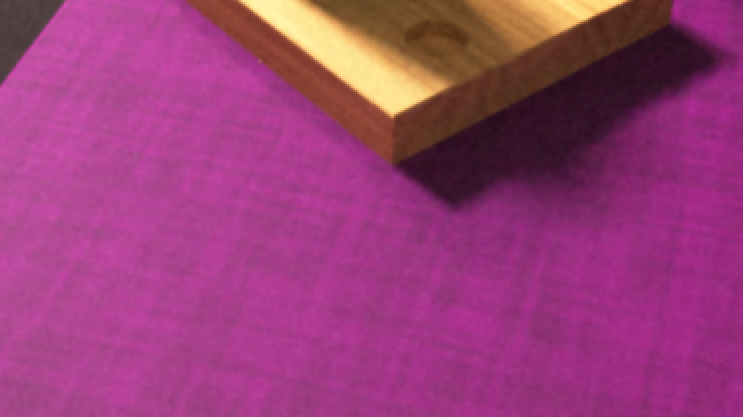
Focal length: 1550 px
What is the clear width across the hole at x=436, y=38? ~1.3 centimetres.
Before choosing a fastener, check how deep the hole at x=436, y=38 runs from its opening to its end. ~0.4 centimetres.
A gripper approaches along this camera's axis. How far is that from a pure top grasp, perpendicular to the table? ~48 degrees.
